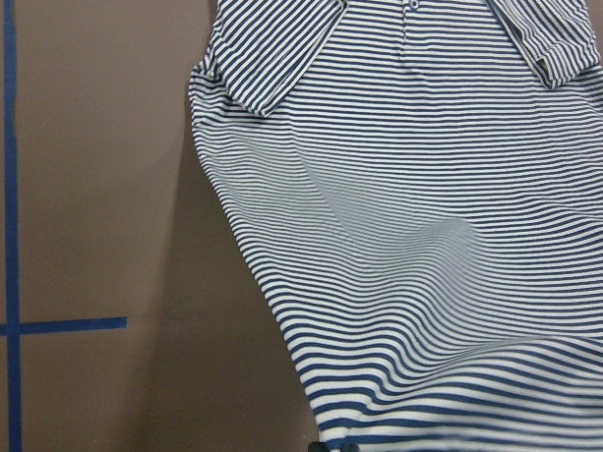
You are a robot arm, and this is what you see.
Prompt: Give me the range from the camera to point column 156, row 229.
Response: ~415 millimetres

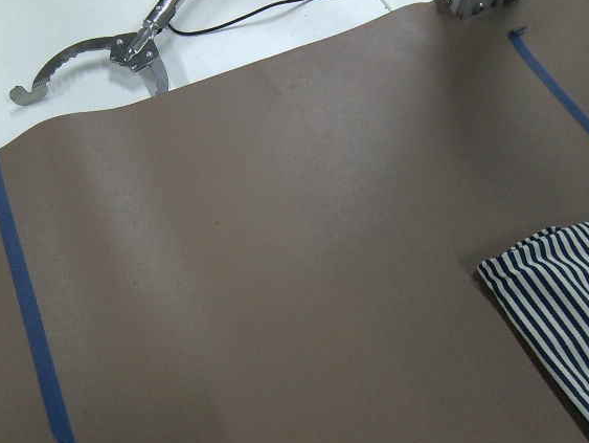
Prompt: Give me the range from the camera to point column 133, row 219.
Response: ~314 millimetres

